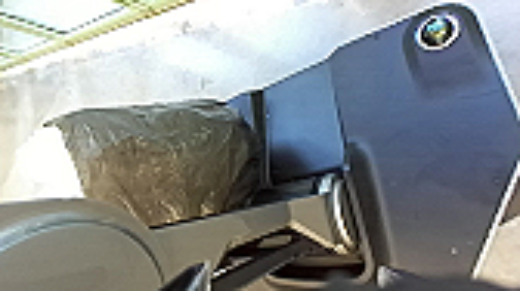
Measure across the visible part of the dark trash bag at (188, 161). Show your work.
Real span ≈ 24.7 cm
Edge pixels: (79, 170), (258, 156)
Span in pixels = √((258 - 79)² + (170 - 156)²) = 180 px
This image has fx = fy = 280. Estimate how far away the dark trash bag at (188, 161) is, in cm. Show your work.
Depth = focal length × real span / span in pixels = 280 × 24.7 / 180 = 38.4 cm
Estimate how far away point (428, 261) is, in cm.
40.7
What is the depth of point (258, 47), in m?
0.957
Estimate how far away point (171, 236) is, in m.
0.199
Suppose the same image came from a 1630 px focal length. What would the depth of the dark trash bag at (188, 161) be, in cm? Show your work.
Depth = focal length × real span / span in pixels = 1630 × 24.7 / 180 = 223.7 cm
